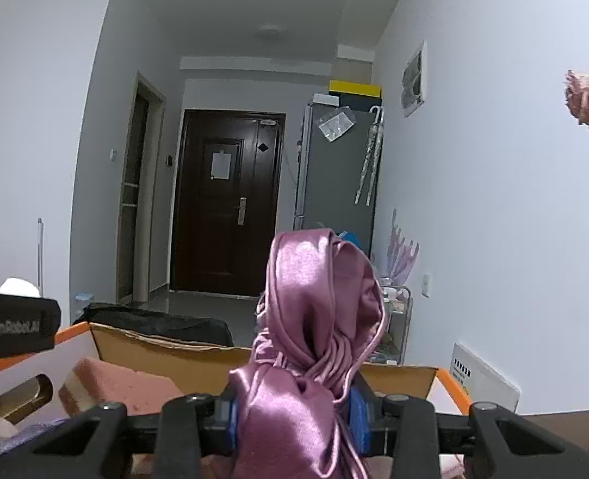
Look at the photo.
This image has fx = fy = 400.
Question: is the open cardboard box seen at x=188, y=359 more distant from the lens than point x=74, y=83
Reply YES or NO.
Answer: NO

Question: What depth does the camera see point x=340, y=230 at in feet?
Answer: 9.3 feet

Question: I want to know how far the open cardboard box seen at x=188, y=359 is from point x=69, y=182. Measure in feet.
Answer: 8.0 feet

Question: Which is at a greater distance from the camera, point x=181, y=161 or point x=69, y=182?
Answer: point x=181, y=161

